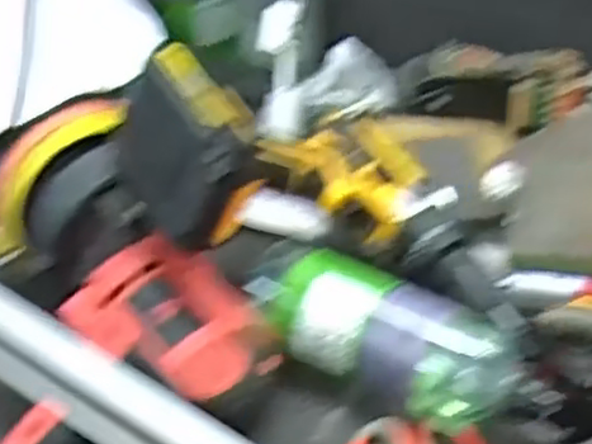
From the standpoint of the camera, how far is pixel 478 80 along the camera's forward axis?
26.23 inches

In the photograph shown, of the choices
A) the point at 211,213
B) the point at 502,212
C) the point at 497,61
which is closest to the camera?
the point at 211,213

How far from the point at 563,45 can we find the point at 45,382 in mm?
467

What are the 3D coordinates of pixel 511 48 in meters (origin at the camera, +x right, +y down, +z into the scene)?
(0.179, -0.141, 0.683)

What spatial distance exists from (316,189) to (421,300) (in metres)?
0.106

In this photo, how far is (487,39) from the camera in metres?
0.687

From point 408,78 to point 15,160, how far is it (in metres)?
0.340

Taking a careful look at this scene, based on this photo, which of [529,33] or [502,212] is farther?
[529,33]

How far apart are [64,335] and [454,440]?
0.243 metres

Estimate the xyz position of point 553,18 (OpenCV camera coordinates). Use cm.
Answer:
(20.7, -16.2, 66.3)

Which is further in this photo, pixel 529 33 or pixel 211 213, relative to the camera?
pixel 529 33

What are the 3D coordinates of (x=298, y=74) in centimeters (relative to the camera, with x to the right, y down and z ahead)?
(0.4, -11.4, 67.1)

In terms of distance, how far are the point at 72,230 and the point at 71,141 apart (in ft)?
0.175

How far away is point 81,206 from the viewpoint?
1.695ft

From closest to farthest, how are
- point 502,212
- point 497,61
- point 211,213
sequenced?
point 211,213 → point 502,212 → point 497,61

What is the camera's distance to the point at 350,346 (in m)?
0.484

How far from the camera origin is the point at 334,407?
503mm

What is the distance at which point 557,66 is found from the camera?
2.136 ft

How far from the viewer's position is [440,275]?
51.7cm

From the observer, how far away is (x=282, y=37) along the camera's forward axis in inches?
25.78

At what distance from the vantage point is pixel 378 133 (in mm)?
588

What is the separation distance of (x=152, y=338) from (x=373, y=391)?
0.140m
